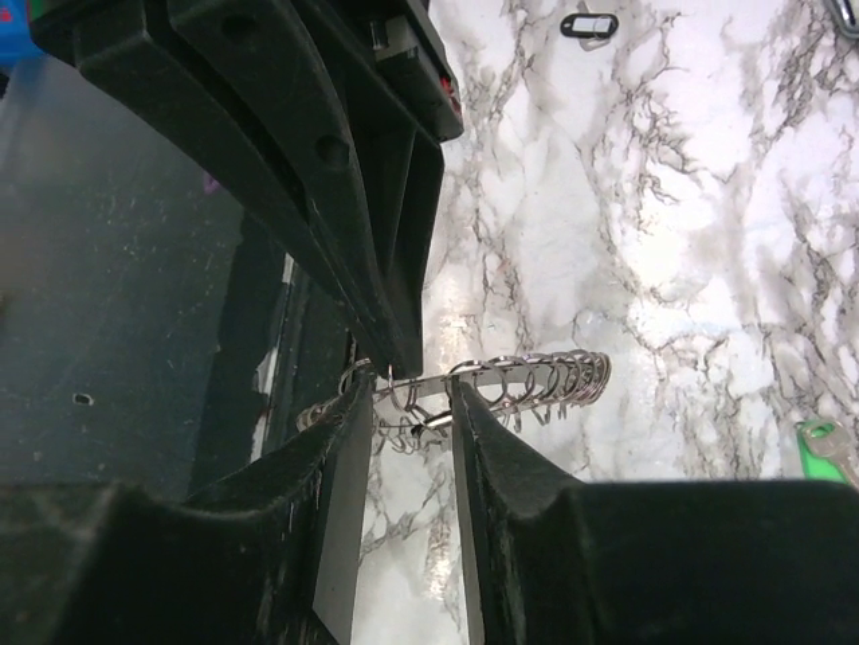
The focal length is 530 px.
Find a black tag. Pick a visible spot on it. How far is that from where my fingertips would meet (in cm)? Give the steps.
Where the fingertips would meet: pixel (411, 395), depth ≈ 14.9 cm
Black tag: pixel (587, 23), depth ≈ 44.5 cm
Forward = object depth - fingertip depth = 44.5 - 14.9 = 29.6 cm
Right of the fingertips ≈ 13.8 cm
Down from the fingertips ≈ -27.7 cm
Distance = √(forward² + right² + down²) = √(29.6² + 13.8² + (-27.7)²) = 42.8 cm
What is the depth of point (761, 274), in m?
0.358
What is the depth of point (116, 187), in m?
0.546
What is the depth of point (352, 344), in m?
0.434
